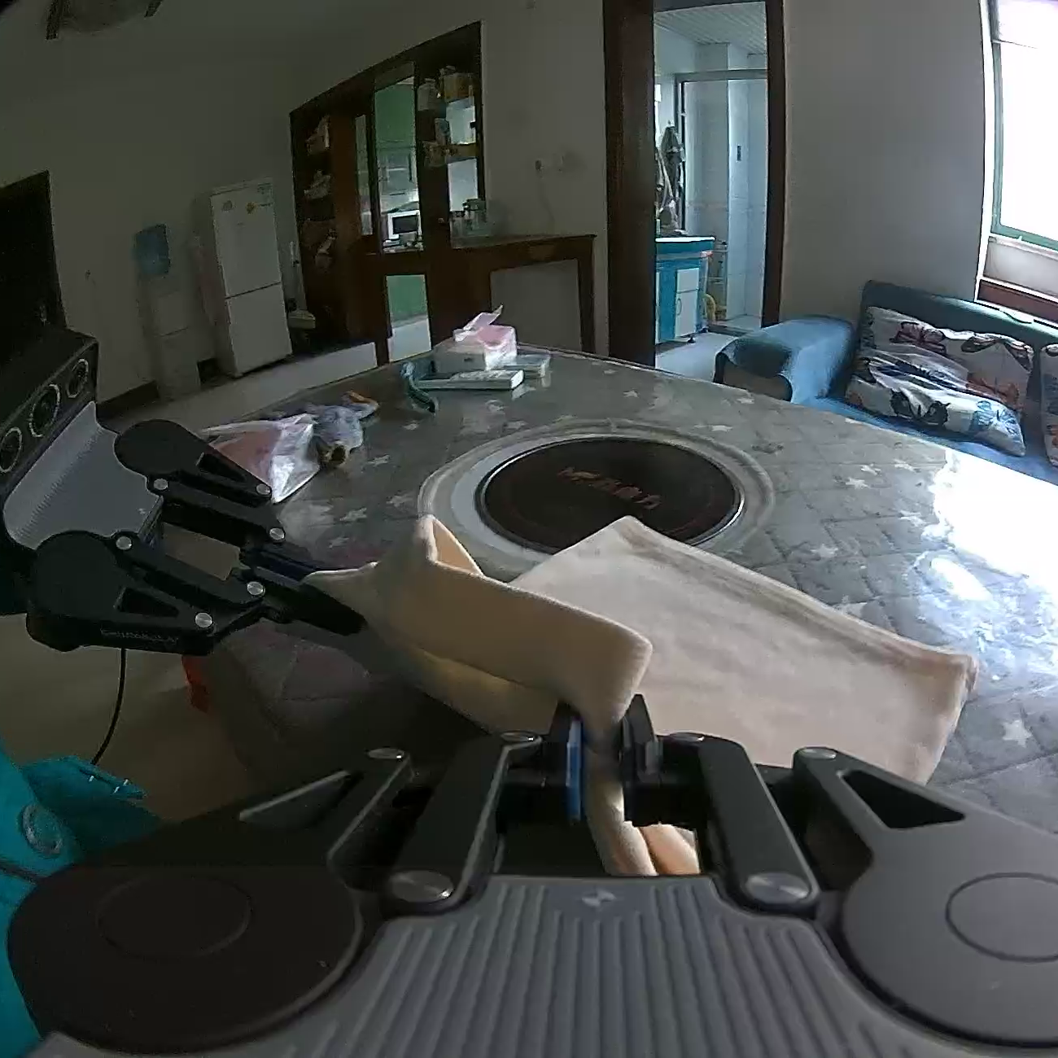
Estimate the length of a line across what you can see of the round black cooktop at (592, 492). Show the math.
Physical size ≈ 23.2 cm
Opposite edges: (477, 500), (735, 484)
Size in pixels = √((735 - 477)² + (500 - 484)²) = 258 px
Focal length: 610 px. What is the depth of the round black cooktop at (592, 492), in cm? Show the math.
Depth = focal length × physical size / size in pixels = 610 × 23.2 / 258 = 54.9 cm
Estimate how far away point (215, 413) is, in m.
3.329
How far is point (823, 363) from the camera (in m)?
1.673
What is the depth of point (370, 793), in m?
0.075
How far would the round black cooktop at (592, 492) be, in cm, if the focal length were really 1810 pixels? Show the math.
Depth = focal length × physical size / size in pixels = 1810 × 23.2 / 258 = 162.8 cm
